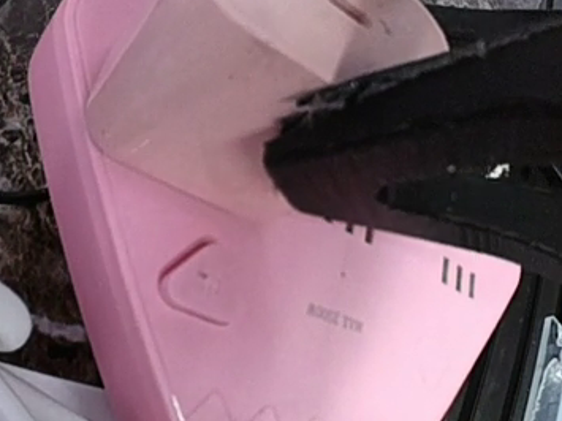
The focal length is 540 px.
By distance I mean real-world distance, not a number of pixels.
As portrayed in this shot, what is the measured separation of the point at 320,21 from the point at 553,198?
0.137 ft

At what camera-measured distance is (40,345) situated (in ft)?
0.436

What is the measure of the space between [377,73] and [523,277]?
24.9 centimetres

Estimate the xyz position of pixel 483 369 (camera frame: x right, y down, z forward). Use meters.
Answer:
(0.093, 0.073, 0.231)

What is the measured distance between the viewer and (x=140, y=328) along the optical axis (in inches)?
3.44

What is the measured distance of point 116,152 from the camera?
8.8 centimetres

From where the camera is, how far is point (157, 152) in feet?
0.276

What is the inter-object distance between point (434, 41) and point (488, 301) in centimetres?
9.4

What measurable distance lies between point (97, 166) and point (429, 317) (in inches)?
3.37

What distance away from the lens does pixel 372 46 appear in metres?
0.068

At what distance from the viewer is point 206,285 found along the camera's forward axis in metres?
0.096

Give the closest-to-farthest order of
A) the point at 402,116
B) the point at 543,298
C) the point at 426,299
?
the point at 402,116 → the point at 426,299 → the point at 543,298

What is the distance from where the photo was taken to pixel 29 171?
14.5 centimetres

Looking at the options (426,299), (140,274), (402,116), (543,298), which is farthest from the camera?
(543,298)

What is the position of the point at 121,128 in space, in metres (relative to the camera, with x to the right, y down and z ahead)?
(-0.025, -0.013, 0.082)

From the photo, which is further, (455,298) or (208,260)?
(455,298)

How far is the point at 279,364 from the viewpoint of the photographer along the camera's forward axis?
101 mm

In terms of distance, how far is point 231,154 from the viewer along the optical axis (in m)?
0.079

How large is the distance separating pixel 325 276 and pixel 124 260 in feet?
0.142

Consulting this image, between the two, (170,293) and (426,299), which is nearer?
(170,293)

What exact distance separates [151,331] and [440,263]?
8.0 cm

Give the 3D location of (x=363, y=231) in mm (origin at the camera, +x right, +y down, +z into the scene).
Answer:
(19, 5, 123)

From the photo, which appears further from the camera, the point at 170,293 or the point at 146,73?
the point at 170,293
